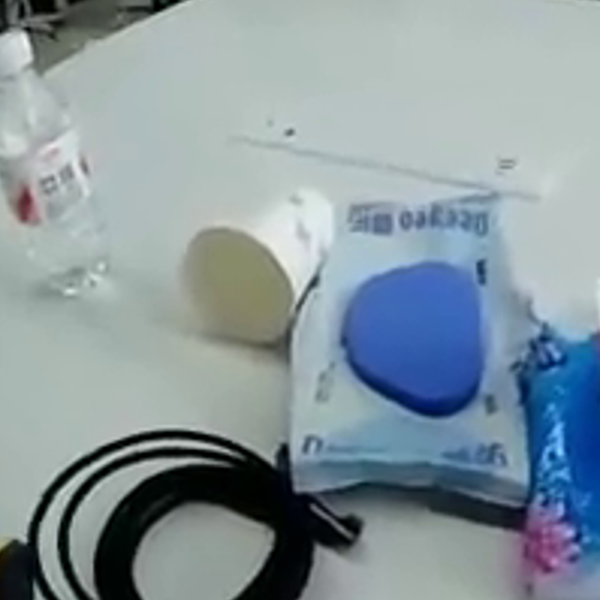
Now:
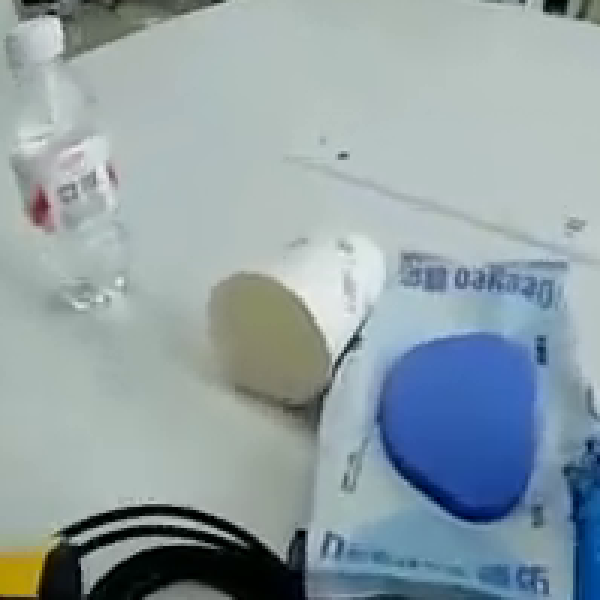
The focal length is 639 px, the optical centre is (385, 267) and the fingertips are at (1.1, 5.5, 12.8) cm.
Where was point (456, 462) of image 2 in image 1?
[415, 368]
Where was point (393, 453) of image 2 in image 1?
[359, 369]
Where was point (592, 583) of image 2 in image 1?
[543, 451]
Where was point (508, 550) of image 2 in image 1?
[468, 435]
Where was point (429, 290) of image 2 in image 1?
[377, 233]
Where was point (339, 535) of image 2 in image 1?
[317, 436]
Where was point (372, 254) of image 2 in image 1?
[322, 206]
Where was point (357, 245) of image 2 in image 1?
[308, 199]
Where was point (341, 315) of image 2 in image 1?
[301, 258]
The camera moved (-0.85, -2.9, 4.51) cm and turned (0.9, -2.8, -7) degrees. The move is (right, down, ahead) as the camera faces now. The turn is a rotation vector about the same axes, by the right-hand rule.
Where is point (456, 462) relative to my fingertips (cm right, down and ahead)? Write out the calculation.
In image 1: (415, 368)
Lens distortion: too large to triangulate
Depth by eye ≈ 27.4 cm
Right of the camera ≈ 3.2 cm
Down from the camera ≈ 8.7 cm
From the fingertips = (right, down, depth) - fingertips = (3.2, 8.7, 27.4) - (1.1, 5.5, 12.8) = (2.1, 3.2, 14.6) cm
Would the fingertips close on that exact spot? no
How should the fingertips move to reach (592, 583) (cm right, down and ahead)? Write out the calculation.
In image 1: (543, 451)
Lens distortion: too large to triangulate
Depth by eye ≈ 21.4 cm
Right of the camera ≈ 7.9 cm
Down from the camera ≈ 12.1 cm
From the fingertips = (right, down, depth) - fingertips = (7.9, 12.1, 21.4) - (1.1, 5.5, 12.8) = (6.8, 6.6, 8.6) cm
Would the fingertips close on that exact spot? no
